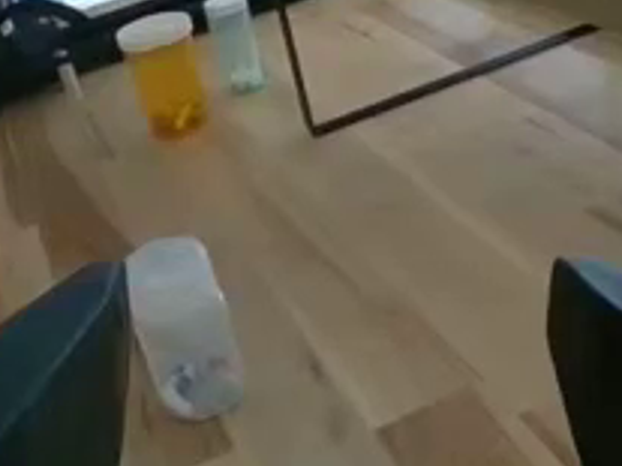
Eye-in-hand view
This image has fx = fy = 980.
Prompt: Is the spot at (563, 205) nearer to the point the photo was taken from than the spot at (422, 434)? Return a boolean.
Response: False

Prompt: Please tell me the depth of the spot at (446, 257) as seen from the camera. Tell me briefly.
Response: Its depth is about 416 mm.

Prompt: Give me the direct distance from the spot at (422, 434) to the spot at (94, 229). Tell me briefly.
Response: My estimate is 236 mm.

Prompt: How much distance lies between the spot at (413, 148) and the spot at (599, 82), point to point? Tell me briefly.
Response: It's about 111 mm.

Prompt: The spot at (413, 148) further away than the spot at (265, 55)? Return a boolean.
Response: False

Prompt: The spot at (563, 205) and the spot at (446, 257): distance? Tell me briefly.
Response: About 59 mm apart.

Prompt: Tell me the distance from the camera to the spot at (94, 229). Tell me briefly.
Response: Depth: 502 mm.

